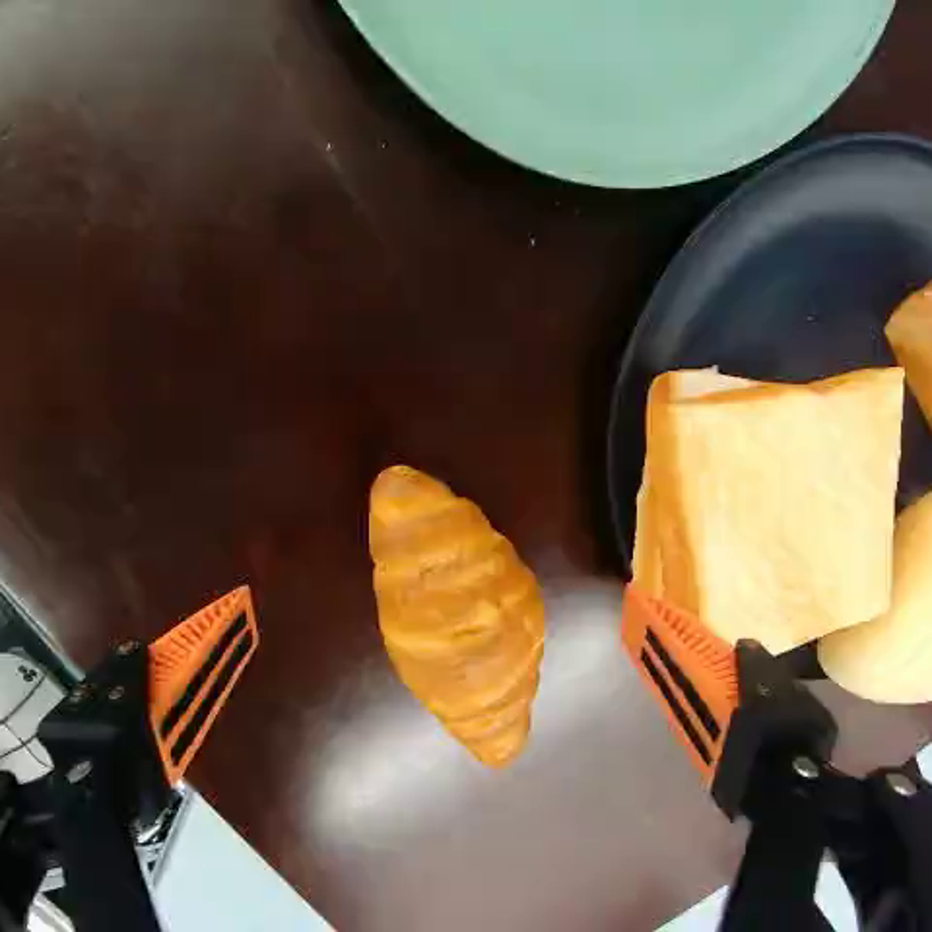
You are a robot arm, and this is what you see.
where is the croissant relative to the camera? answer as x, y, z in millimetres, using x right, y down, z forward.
(8, 45, 174)
